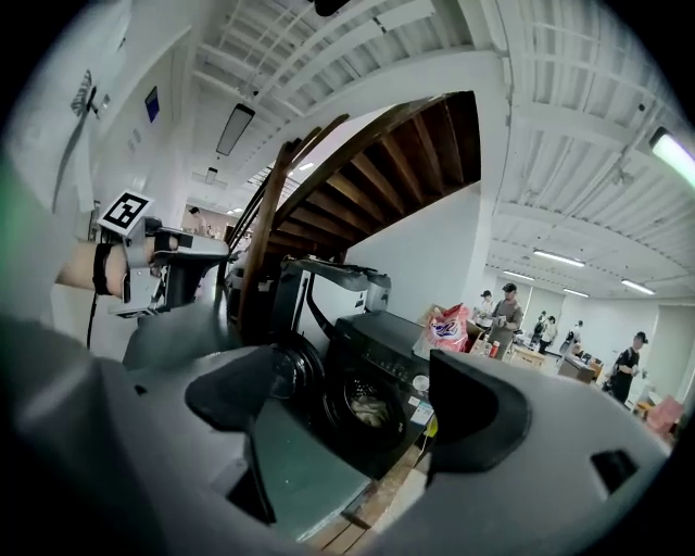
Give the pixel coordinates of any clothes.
(369, 409)
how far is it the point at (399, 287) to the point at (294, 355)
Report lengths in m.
The 3D distance between the point at (399, 287) and the point at (294, 355) comes to 1.59 m.
